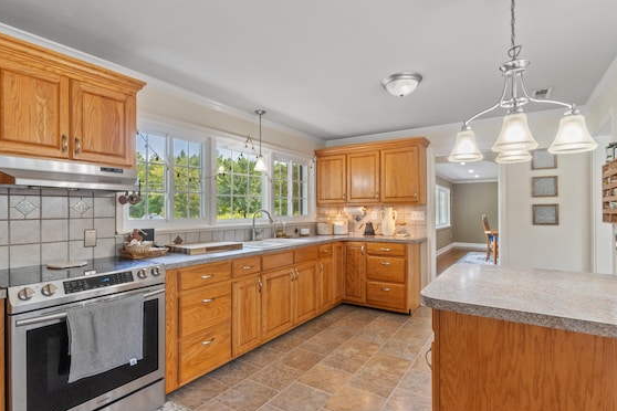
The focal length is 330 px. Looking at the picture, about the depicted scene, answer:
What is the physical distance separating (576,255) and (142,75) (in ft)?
15.7

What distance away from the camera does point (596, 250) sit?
3514mm

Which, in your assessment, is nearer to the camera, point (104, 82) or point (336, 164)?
point (104, 82)

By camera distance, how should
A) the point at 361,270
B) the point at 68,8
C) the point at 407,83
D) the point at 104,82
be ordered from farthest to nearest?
the point at 361,270 → the point at 407,83 → the point at 104,82 → the point at 68,8

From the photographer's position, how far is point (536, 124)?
3.75 metres

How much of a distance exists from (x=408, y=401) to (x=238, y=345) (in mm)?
1324

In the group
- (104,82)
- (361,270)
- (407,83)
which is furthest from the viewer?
(361,270)

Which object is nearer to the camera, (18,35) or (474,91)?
(18,35)

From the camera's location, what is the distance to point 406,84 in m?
2.67

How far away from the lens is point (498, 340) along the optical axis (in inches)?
47.7

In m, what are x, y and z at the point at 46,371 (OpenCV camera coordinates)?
(-1.27, 0.81, 1.57)

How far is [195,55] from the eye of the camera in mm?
2327

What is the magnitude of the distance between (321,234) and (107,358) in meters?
3.14

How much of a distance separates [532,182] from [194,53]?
3909 millimetres

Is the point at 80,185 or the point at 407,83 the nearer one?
the point at 80,185

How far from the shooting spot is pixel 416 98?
3.25 meters

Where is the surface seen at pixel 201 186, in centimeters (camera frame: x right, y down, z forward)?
(-106, -19, 322)

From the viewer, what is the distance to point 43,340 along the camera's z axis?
5.13 feet

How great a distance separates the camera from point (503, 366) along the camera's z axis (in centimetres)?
121

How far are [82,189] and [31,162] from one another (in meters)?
0.42

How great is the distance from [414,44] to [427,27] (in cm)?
21

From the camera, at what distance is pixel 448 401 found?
1.30 metres

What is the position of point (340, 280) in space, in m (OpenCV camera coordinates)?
(0.39, 0.93, 4.06)
